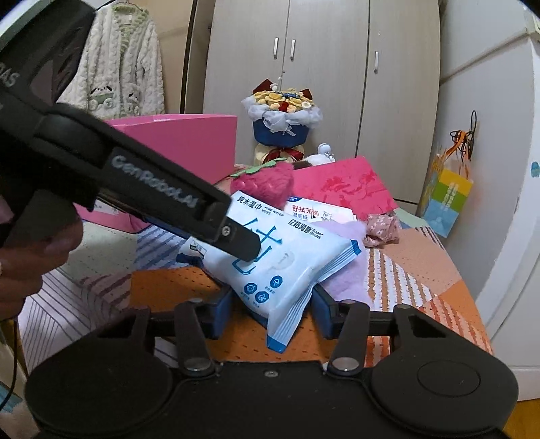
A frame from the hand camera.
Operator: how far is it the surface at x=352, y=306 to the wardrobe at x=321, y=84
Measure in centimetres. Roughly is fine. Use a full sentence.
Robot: As the crow flies, the surface at x=352, y=306 to the wardrobe at x=321, y=84 is 104 centimetres.
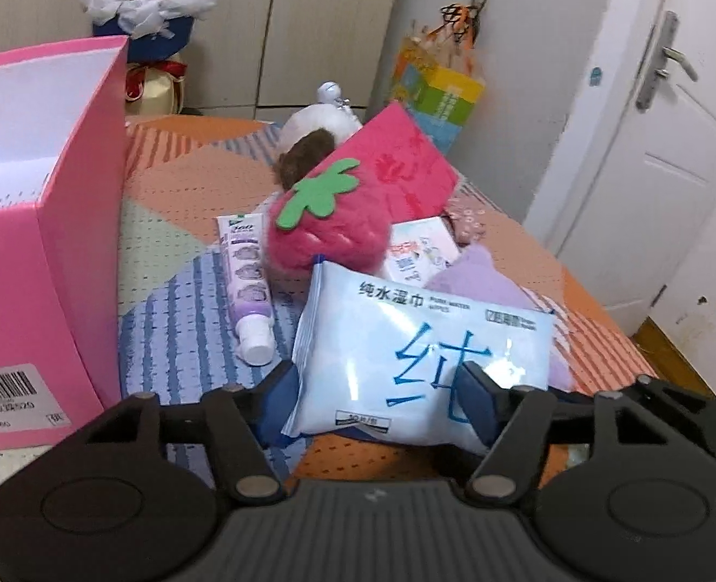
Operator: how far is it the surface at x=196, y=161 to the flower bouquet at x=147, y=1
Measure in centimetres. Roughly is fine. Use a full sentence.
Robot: As the crow flies, the surface at x=196, y=161 to the flower bouquet at x=147, y=1 is 41 centimetres.
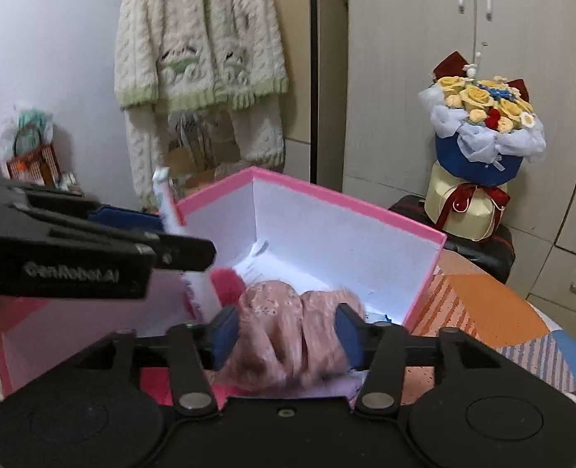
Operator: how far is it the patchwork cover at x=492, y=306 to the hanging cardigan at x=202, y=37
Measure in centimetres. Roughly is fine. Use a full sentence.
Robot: As the crow flies, the patchwork cover at x=492, y=306 to the hanging cardigan at x=202, y=37 is 92 centimetres.
